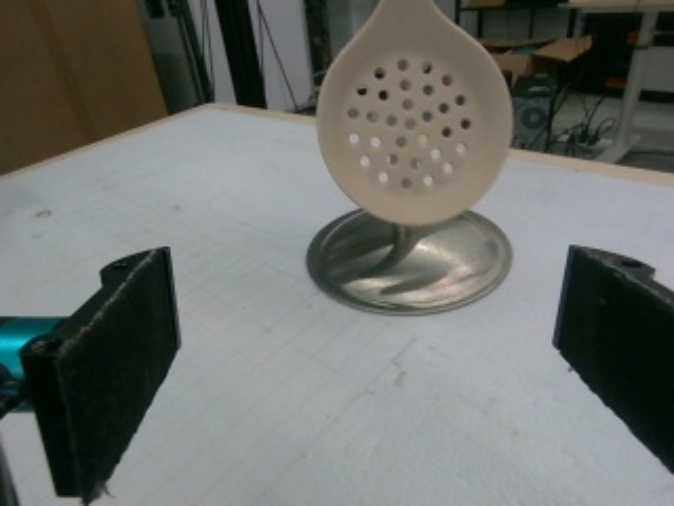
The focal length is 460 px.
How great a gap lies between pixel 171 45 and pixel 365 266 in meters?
2.15

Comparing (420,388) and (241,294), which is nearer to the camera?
(420,388)

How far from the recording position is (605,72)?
7.844 ft

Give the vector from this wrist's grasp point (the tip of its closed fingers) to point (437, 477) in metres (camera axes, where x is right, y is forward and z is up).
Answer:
(0.037, 0.079, -0.087)

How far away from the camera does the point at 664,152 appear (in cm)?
176.0

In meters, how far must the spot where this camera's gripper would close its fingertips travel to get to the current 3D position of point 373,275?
0.19

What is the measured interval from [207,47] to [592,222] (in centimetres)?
162.8

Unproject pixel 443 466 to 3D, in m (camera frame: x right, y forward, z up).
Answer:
(0.045, 0.195, -0.091)

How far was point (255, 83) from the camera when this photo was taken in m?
1.53

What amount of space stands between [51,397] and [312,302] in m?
0.24

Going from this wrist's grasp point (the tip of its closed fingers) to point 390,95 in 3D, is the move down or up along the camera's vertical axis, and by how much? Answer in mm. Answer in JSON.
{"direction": "up", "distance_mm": 98}

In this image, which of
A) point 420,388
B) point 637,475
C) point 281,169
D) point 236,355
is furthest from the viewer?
point 281,169

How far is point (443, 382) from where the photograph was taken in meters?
0.23

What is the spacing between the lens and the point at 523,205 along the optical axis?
370 mm

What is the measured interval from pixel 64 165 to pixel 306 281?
1.556 ft

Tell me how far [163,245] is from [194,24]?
151.3cm

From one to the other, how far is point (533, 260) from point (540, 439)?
0.449ft

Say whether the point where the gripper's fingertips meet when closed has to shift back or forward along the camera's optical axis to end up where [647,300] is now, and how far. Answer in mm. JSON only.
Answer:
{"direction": "back", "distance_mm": 36}

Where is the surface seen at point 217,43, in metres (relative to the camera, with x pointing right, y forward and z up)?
(-0.437, 1.655, 0.769)

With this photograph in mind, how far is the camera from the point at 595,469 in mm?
188

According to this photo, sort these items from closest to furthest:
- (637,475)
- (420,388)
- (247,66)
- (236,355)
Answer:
(637,475) < (420,388) < (236,355) < (247,66)

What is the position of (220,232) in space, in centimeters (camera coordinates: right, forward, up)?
(-10.0, 38.9, 1.7)

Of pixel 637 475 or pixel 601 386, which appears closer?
pixel 601 386

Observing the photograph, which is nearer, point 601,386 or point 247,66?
point 601,386

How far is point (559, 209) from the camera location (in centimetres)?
35.7

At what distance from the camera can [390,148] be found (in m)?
0.28

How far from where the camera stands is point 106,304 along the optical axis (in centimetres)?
7.0
